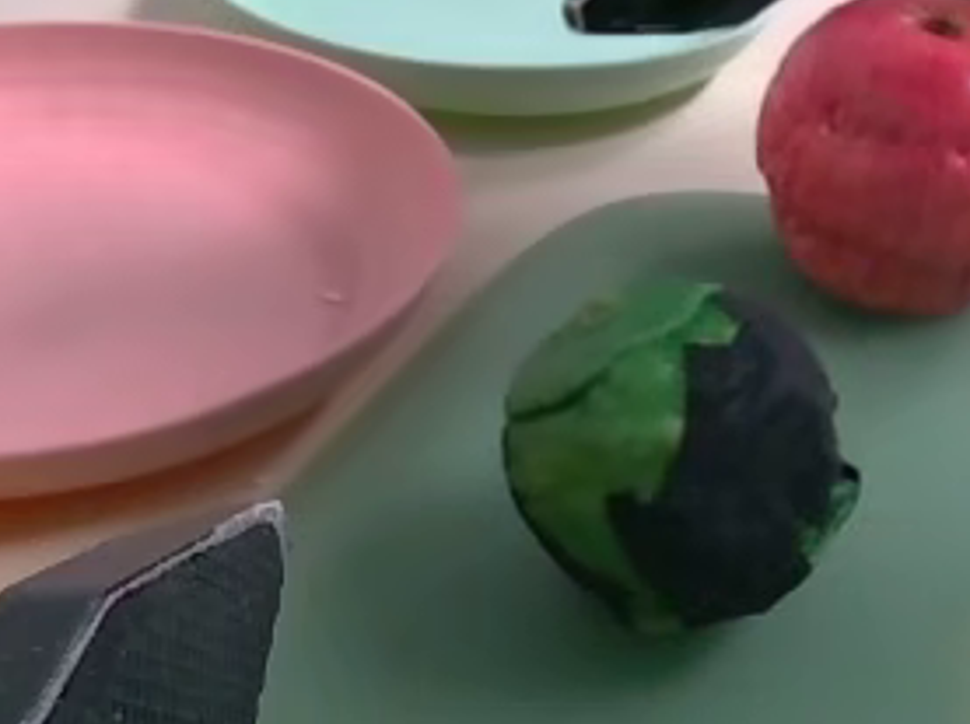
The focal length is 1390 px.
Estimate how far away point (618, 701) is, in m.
0.238
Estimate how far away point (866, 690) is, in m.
0.244
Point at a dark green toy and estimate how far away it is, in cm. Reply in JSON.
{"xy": [681, 477], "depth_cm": 21.6}
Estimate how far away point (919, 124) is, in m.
0.298
